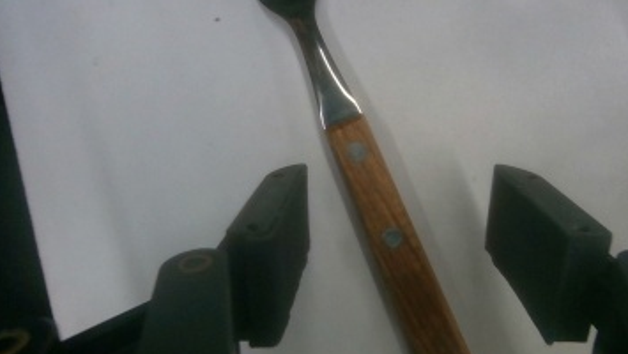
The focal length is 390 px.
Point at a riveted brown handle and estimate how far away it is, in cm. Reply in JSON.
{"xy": [425, 315], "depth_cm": 10.7}
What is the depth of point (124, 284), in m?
0.124
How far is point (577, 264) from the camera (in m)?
0.066
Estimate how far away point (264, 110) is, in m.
0.129
